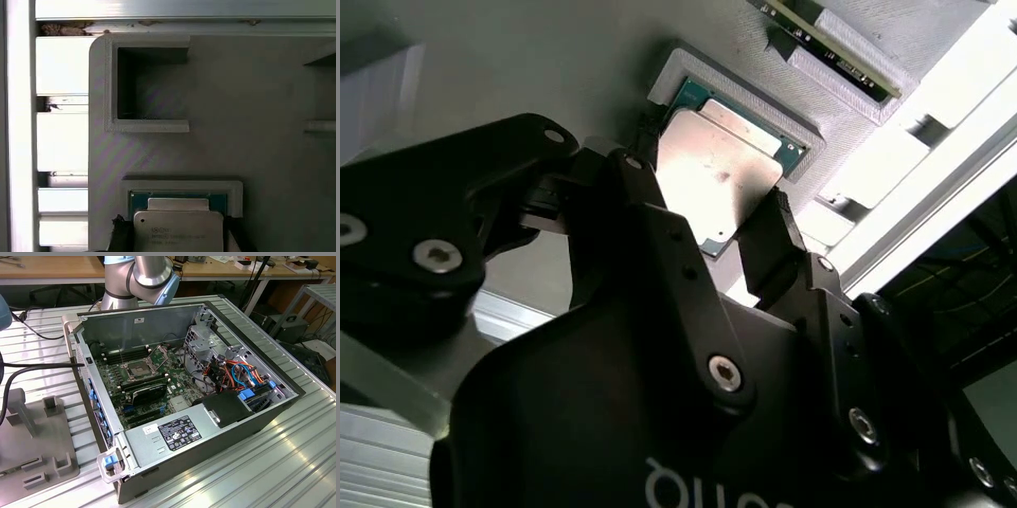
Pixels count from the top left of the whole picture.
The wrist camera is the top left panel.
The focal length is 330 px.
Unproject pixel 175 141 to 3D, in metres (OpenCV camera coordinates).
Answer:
(0.004, 0.008, 0.164)

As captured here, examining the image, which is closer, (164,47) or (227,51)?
(164,47)

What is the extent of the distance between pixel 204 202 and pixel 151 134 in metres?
0.042

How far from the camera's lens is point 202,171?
165 mm

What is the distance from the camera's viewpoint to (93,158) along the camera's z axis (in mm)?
163

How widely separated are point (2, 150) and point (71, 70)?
5.7 centimetres

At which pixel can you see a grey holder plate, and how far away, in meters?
[268,165], 0.165 meters

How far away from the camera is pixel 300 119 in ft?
0.538

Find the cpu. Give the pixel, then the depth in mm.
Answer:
(178, 251), 154 mm

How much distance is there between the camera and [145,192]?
156mm

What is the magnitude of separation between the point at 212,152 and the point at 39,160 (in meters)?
0.091

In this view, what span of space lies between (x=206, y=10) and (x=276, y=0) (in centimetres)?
3.7

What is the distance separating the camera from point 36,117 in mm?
171

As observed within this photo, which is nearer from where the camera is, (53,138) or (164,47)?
(164,47)

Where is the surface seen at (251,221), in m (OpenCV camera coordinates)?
(0.042, 0.048, 0.166)

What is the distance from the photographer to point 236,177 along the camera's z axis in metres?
0.165

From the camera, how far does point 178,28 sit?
172 millimetres

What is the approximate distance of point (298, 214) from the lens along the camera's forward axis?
0.545 ft
